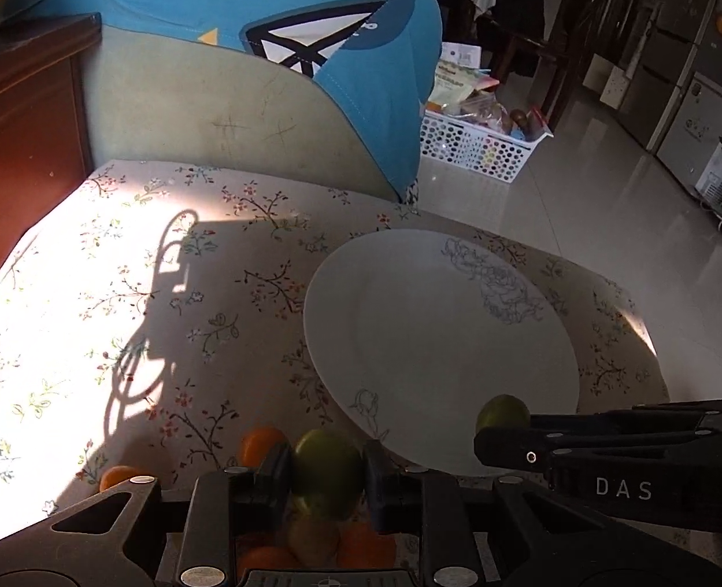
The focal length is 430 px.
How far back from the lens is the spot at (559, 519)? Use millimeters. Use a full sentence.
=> The depth of the spot at (559, 519) is 75 millimeters.
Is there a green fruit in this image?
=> Yes.
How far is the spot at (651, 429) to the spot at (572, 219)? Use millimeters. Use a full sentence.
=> The estimated distance from the spot at (572, 219) to the spot at (651, 429) is 1258 millimeters.
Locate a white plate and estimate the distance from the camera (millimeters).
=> (434, 353), 288 millimeters
